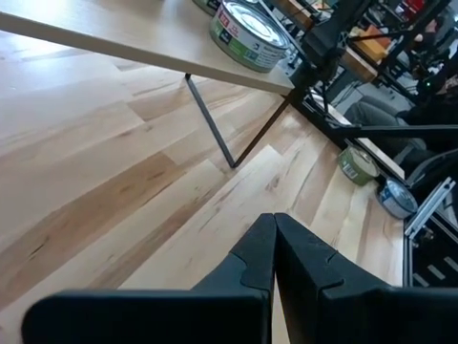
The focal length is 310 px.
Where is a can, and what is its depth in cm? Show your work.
Location: (357, 165)
Edge pixels: (343, 150), (371, 179)
Apparent size = sqrt((371 - 343)**2 + (179 - 150)**2) = 40 px
Real size ~ 8.1 cm
Depth = focal length * real size / apparent size = 310 * 8.1 / 40 = 62.8 cm
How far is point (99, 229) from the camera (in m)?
0.283
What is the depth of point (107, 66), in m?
0.436
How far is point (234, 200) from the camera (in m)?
0.408
